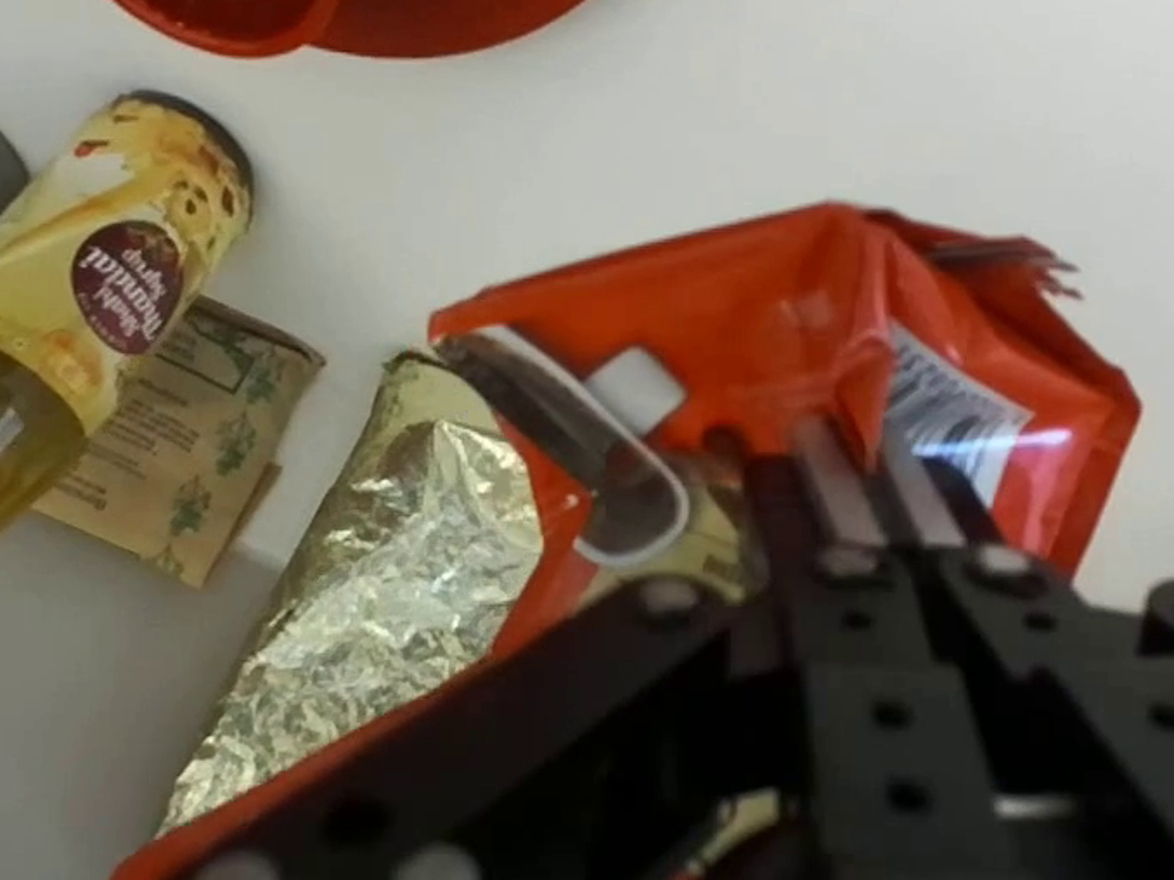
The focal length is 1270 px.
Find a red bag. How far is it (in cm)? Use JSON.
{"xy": [849, 314], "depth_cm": 15.9}
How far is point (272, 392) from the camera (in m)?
0.636
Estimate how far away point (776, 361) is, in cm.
16.5
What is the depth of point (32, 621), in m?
0.574
